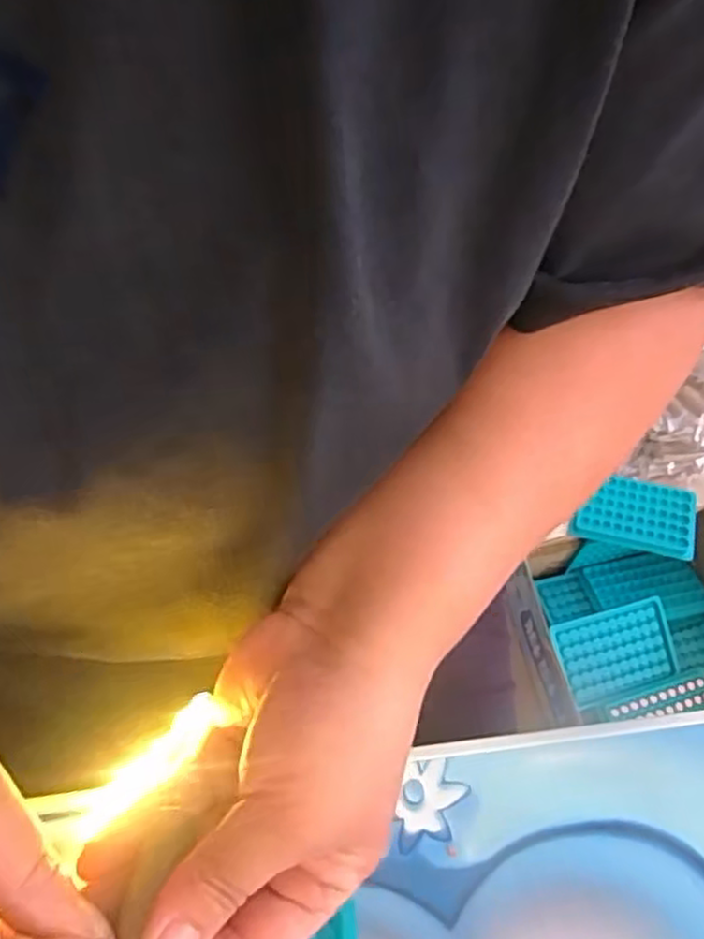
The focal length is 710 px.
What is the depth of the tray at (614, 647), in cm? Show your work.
Endpoints: (561, 670), (671, 637)
True size ≈ 12.8 cm
Apparent size = √((671 − 561)² + (670 − 637)²) = 115 px
Distance = focal length × true size / apparent size = 710 × 12.8 / 115 = 79.0 cm
